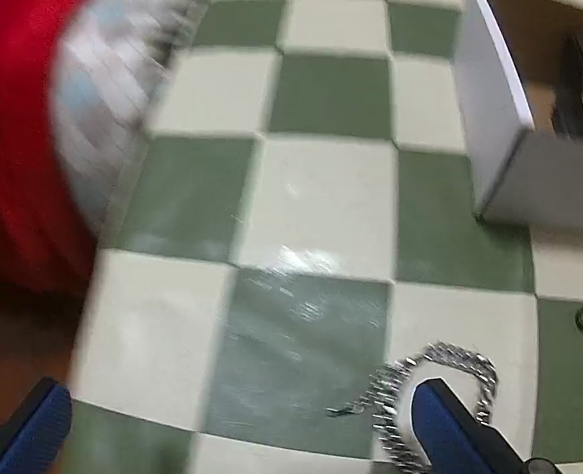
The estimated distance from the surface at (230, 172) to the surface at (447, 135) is 13 cm.
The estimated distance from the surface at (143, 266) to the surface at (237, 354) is 7 cm.
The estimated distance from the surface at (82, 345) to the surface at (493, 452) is 19 cm.
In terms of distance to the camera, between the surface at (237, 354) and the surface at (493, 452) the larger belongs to the surface at (237, 354).
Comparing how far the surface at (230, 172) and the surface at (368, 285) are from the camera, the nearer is the surface at (368, 285).
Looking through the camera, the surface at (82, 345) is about 18 cm away.
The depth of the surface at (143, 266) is 20 cm.
